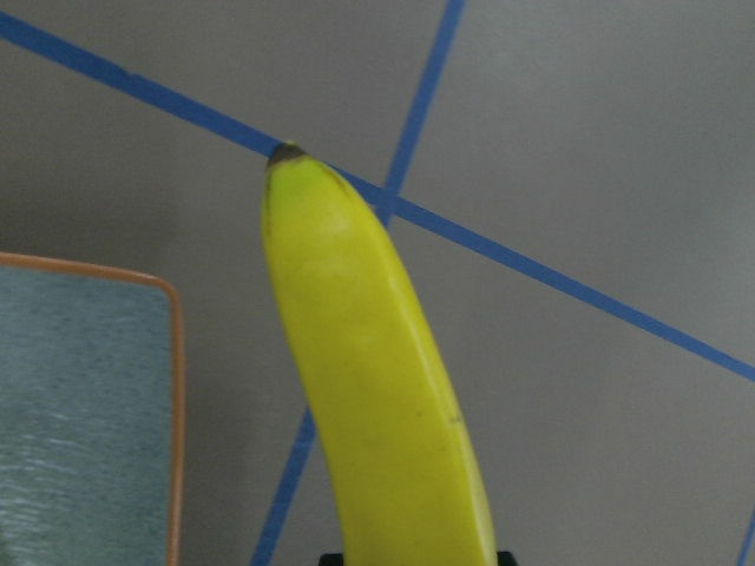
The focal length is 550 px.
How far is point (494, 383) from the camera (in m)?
0.347
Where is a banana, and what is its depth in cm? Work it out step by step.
Position in the image: (399, 454)
Endpoints: (301, 377), (434, 342)
Apparent span = √((434 - 301)² + (377 - 342)²) = 138 px
Actual span ≈ 3.3 cm
Distance from the camera = focal length · actual span / apparent span = 550 · 3.3 / 138 = 13.2 cm
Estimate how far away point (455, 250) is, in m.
0.325
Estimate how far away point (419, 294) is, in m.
0.317
